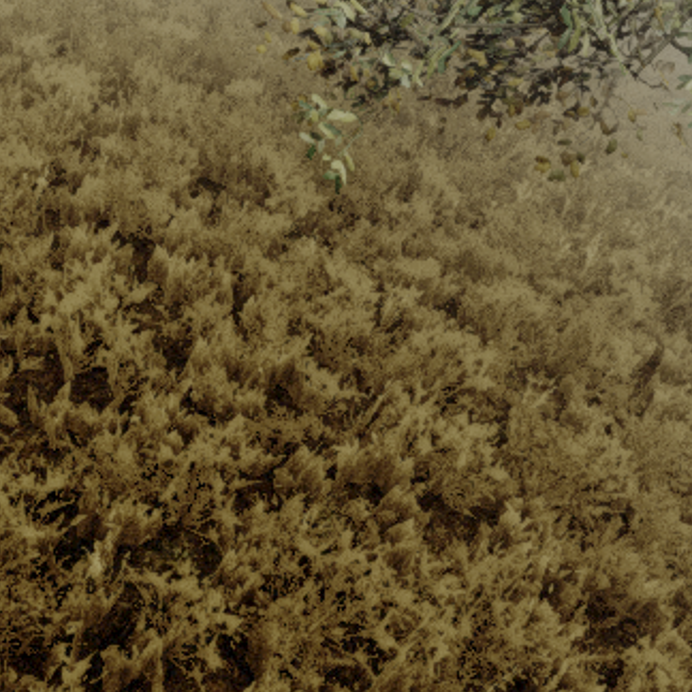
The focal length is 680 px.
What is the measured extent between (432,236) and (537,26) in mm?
2131

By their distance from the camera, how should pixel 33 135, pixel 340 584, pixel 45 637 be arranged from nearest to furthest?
pixel 45 637
pixel 340 584
pixel 33 135

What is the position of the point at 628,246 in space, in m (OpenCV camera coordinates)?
(3.33, -1.22, 8.09)

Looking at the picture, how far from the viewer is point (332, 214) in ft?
21.5

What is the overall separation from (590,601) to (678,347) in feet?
11.3

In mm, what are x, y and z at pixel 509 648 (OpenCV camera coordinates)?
(866, 1580, 3920)

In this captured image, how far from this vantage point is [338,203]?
21.6ft

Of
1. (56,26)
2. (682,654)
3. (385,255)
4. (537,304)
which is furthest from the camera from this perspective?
(56,26)

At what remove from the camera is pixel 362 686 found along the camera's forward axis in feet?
12.5

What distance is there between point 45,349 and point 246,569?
2023mm

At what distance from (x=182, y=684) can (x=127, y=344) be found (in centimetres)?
186

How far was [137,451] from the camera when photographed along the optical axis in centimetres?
412

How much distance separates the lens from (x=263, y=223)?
5.66 m

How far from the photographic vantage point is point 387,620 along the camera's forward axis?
3.46 meters

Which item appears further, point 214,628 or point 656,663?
point 656,663

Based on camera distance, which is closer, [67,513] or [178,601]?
[178,601]

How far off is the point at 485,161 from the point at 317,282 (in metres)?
3.44

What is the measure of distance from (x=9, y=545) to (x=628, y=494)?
4118 mm

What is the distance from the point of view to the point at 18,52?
21.9ft

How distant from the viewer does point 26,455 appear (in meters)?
3.97

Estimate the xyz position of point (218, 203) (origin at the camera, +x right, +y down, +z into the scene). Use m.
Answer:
(-1.21, -1.37, 6.32)

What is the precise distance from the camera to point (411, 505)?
14.7ft

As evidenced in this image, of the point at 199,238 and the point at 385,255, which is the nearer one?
the point at 199,238
